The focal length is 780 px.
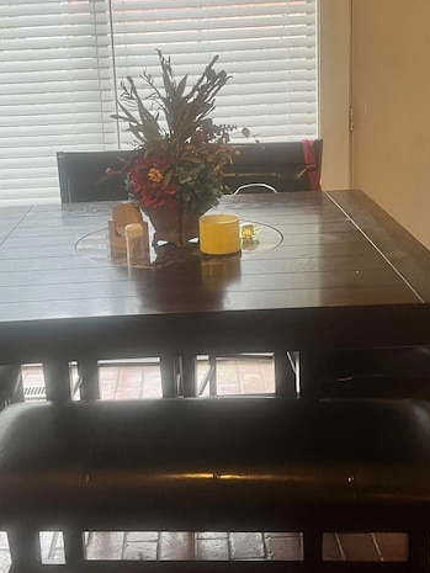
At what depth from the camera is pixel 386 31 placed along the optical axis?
10.2 ft

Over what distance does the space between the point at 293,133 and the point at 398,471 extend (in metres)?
1.98

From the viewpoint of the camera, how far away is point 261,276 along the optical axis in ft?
5.57

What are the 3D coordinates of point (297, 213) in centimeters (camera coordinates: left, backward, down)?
(-24, -230, -22)

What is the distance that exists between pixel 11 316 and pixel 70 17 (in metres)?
1.94

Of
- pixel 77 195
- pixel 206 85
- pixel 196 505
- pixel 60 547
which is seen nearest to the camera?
pixel 196 505

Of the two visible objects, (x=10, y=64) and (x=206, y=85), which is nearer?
(x=206, y=85)

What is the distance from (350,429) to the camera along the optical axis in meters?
1.62

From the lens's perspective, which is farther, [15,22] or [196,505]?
[15,22]

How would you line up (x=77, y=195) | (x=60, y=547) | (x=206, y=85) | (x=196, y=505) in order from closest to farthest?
(x=196, y=505) → (x=206, y=85) → (x=60, y=547) → (x=77, y=195)

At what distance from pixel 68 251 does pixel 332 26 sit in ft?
5.53

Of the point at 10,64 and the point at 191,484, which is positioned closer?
the point at 191,484

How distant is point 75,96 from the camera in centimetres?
315

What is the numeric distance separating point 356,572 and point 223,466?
48 cm

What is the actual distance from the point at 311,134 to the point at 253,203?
2.87 feet

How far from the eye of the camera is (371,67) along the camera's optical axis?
3.15 m

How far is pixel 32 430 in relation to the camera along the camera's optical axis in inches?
64.6

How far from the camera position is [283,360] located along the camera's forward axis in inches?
89.4

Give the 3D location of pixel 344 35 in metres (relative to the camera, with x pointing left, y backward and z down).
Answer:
(-0.52, -3.08, -1.00)

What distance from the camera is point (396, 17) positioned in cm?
310

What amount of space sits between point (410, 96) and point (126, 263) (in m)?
1.84

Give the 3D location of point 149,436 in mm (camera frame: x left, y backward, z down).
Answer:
(134, -1614, 306)

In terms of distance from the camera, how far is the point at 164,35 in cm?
309
